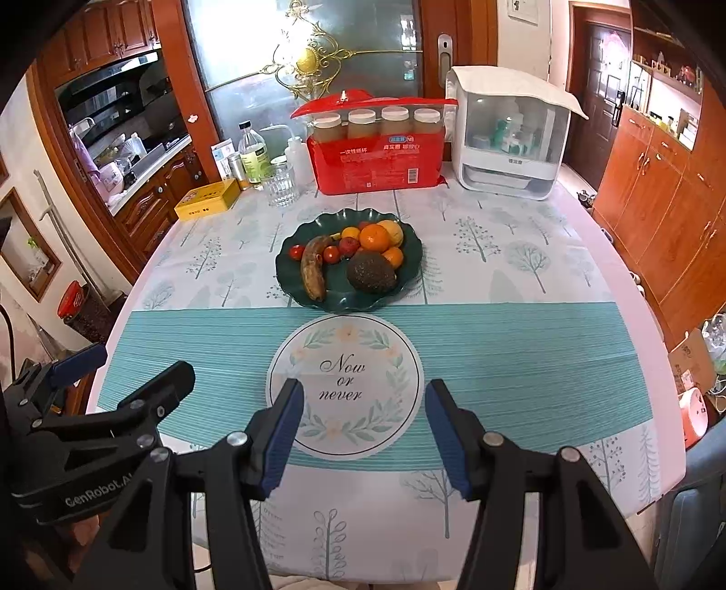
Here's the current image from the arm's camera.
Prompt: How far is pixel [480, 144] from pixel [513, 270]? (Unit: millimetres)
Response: approx. 293 mm

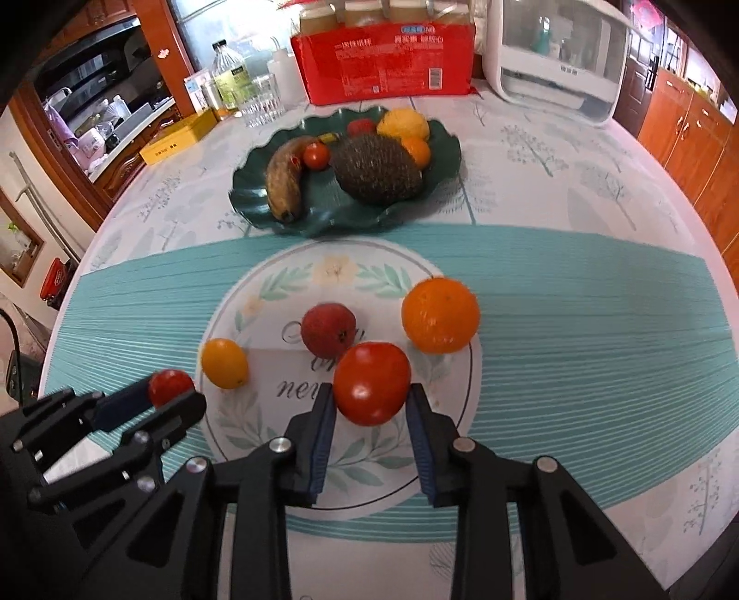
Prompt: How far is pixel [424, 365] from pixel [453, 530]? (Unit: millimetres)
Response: approx. 105 mm

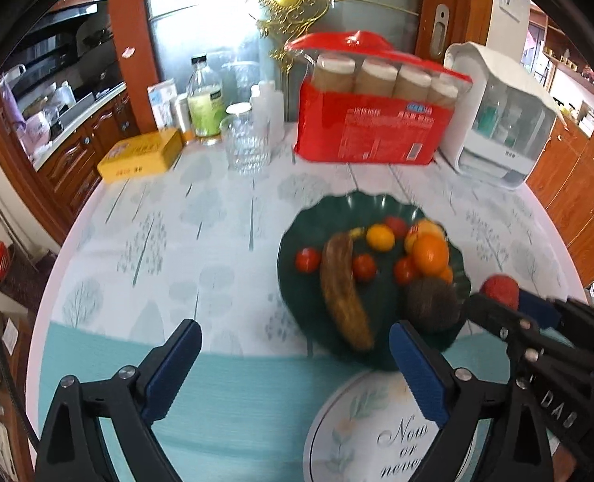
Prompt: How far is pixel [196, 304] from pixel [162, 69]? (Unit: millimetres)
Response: approx. 547 mm

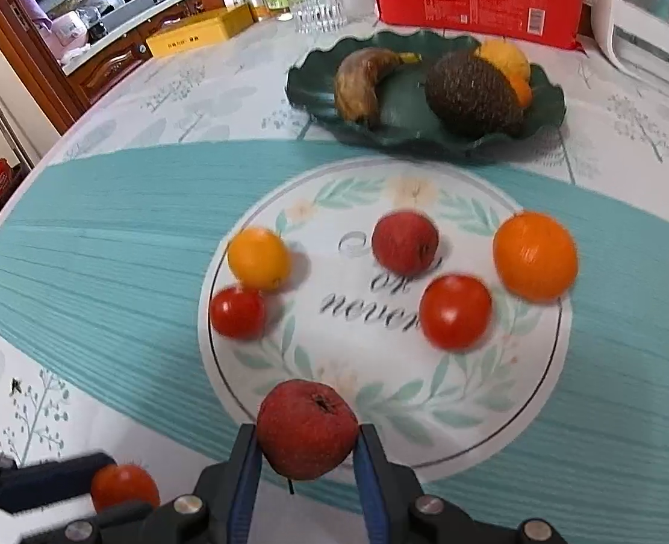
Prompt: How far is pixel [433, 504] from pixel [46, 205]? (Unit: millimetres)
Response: approx. 458 mm

